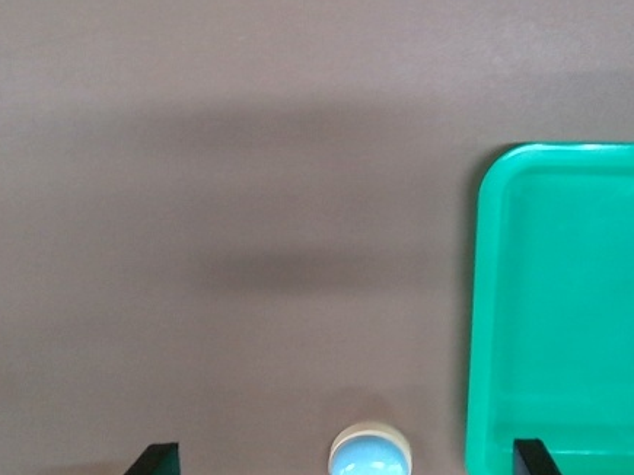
### Range to the green tray?
approximately 409mm

